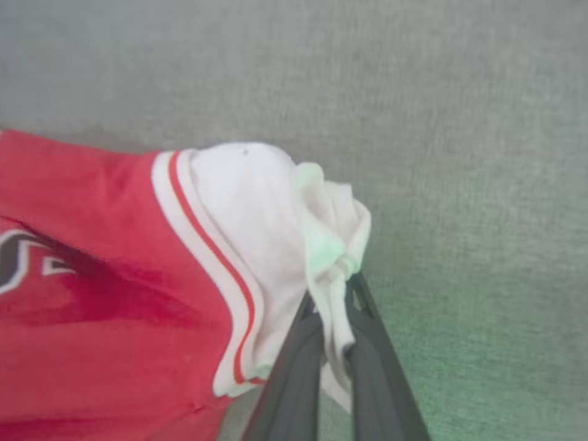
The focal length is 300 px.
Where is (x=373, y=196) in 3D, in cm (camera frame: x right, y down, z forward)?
(3.5, -1.0, 13.0)

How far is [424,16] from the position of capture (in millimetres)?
143

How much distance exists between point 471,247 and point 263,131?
0.354 feet

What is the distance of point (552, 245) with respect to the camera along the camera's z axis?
10.8 cm

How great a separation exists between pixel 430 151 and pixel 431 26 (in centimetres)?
6.7

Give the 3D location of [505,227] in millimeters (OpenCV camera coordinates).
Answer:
(85, 3, 114)

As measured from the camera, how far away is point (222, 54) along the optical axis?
168 mm

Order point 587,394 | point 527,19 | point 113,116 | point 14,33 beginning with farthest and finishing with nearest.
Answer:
point 14,33
point 113,116
point 527,19
point 587,394

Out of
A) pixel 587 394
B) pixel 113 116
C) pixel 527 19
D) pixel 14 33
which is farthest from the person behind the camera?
pixel 14 33

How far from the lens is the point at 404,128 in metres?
0.132

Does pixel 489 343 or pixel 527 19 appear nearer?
pixel 489 343

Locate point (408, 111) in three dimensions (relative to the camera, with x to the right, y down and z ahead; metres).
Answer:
(0.052, -0.050, 0.134)

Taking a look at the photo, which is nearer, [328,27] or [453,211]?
[453,211]

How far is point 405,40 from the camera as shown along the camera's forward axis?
0.142 m

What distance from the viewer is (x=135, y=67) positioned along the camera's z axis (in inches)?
7.20

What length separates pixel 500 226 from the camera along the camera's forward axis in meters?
0.114

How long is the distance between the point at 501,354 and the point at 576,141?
0.309 feet

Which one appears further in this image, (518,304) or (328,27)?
(328,27)

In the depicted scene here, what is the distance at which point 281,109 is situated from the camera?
0.150 meters

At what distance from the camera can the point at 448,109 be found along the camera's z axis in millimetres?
129

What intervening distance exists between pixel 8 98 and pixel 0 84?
0.70 inches

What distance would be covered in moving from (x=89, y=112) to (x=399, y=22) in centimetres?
17.7
